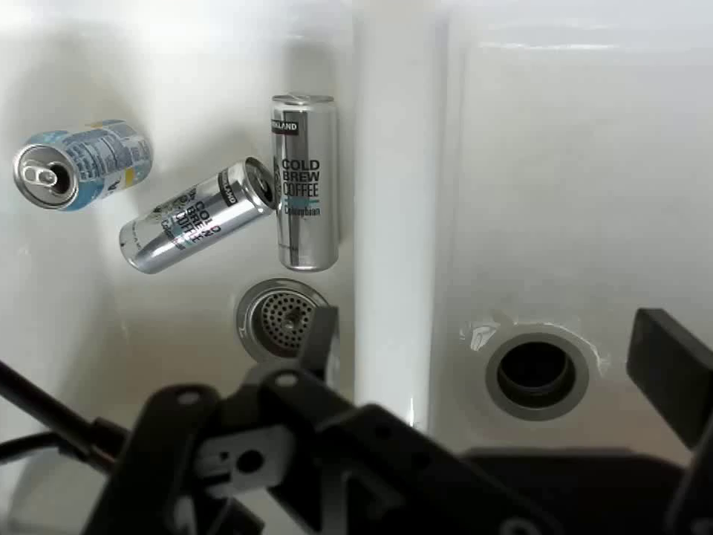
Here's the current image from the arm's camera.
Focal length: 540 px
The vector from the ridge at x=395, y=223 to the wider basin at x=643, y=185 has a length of 332 millimeters.
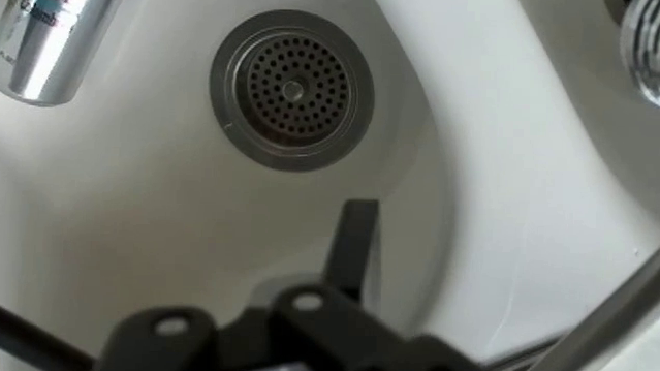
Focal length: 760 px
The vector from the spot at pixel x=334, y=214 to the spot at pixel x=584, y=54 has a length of 220 millimeters.
